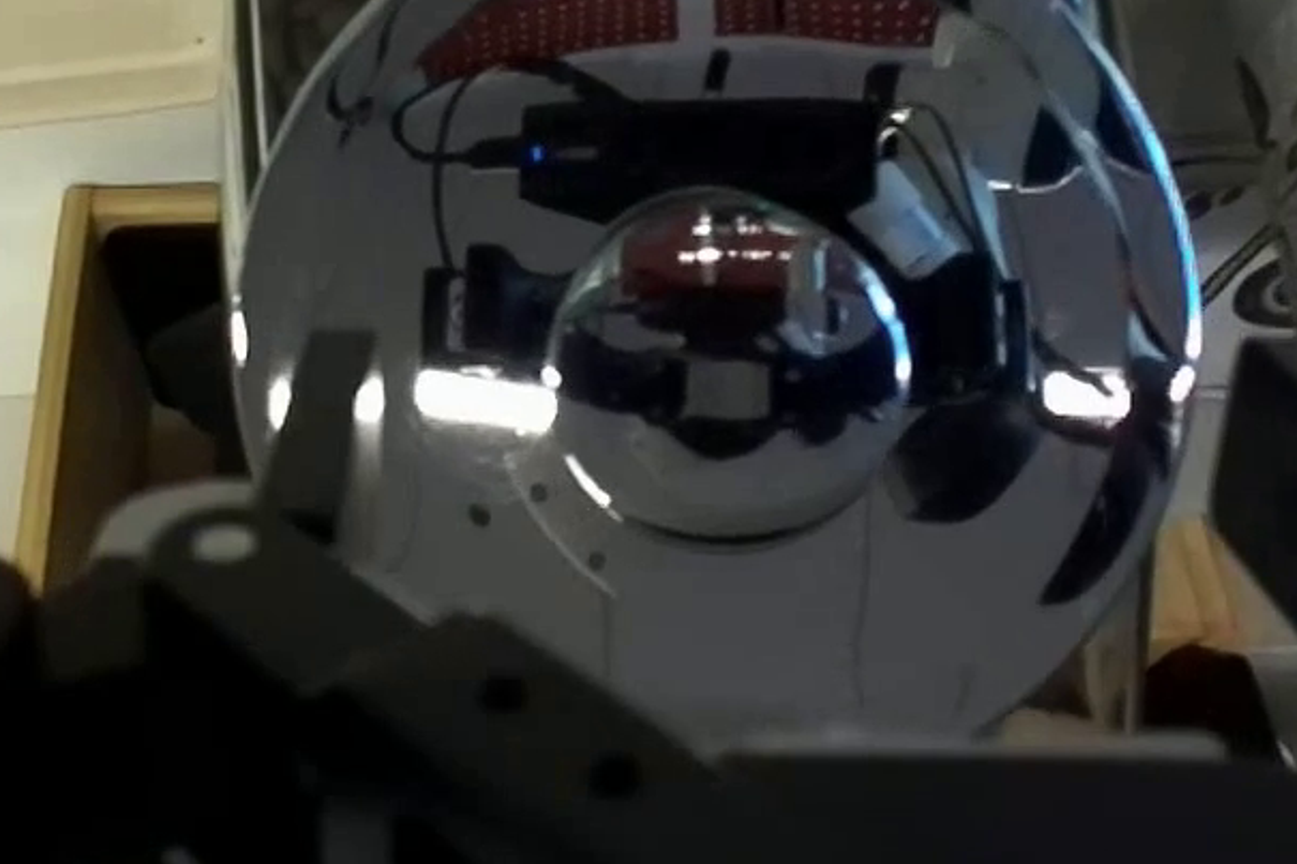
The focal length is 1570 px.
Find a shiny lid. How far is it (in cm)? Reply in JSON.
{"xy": [719, 198], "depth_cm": 20.9}
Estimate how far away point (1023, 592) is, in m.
0.205
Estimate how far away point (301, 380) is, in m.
0.141
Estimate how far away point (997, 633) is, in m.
0.204
